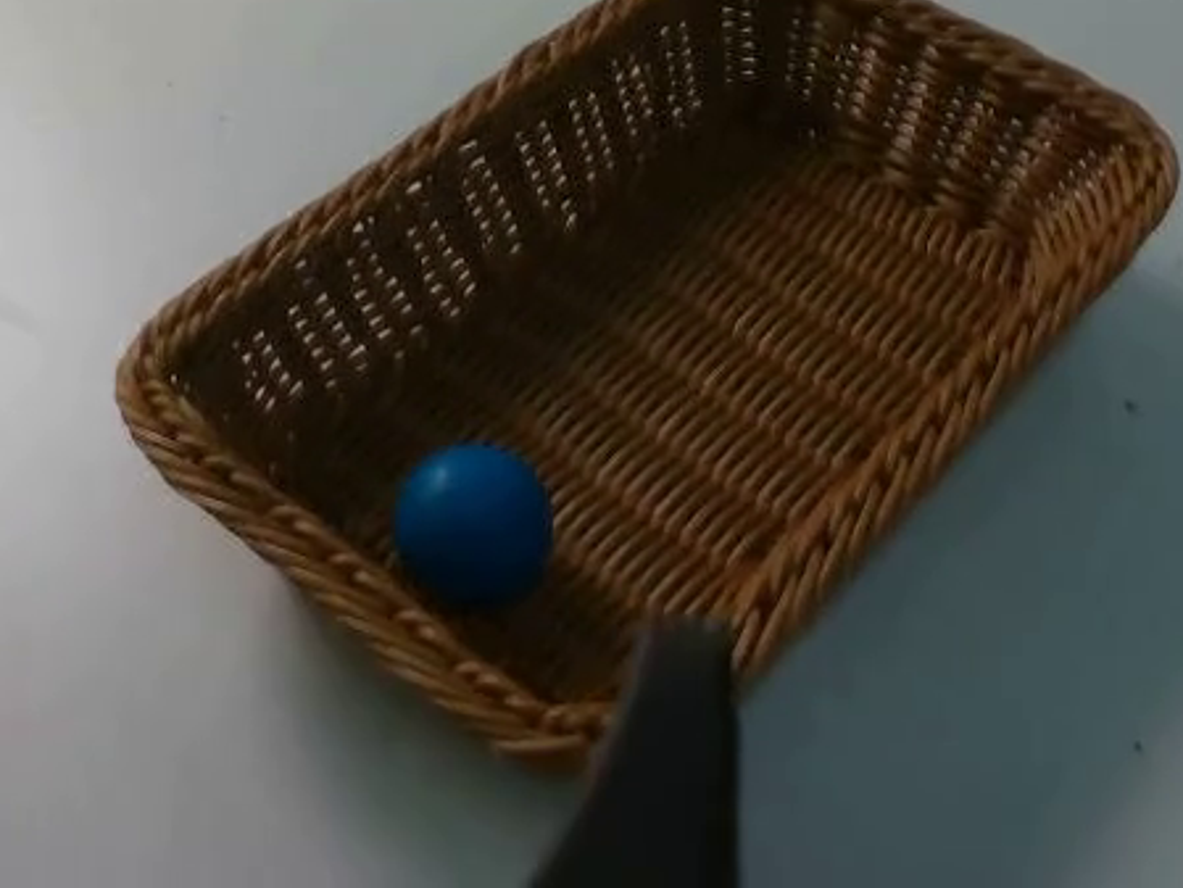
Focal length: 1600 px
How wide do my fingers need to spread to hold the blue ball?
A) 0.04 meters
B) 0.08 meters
A
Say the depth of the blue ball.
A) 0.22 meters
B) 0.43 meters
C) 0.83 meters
B
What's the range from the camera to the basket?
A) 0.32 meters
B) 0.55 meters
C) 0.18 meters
B
